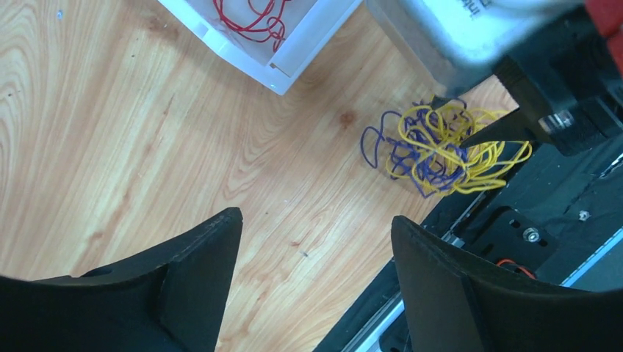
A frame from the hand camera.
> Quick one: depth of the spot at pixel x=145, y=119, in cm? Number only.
27.7
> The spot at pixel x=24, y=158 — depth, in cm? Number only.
29.1
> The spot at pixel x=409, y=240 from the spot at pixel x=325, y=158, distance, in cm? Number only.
17.2
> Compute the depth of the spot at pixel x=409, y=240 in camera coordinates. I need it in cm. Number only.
12.0
